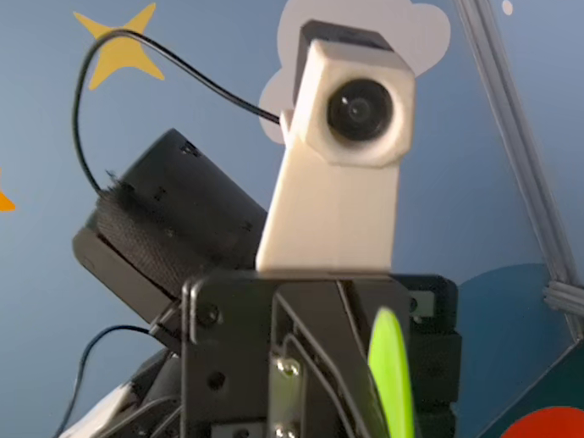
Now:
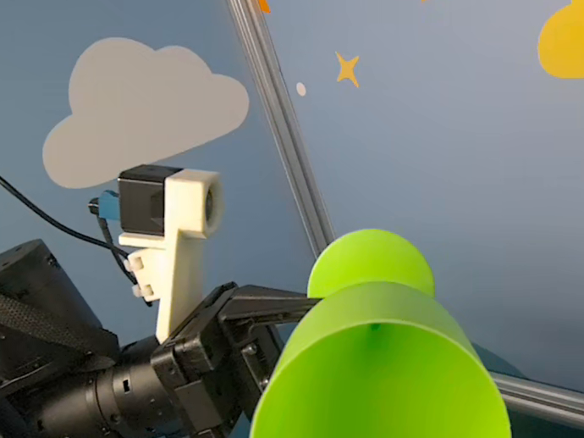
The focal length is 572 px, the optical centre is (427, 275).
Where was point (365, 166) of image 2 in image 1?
[583, 91]
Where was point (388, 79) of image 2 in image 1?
out of view
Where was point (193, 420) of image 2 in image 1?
moved
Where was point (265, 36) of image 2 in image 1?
out of view
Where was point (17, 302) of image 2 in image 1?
moved
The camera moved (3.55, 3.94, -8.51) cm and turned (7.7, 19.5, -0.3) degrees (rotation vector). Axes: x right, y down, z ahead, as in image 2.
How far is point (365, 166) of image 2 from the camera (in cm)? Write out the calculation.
Same point in image 1: (583, 91)
Lens distortion: small, but non-square pixels can throw off triangulation
Depth ~ 89.8 cm
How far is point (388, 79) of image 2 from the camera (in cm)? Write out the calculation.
Same point in image 1: out of view, so can't triangulate
Depth ~ 78.8 cm
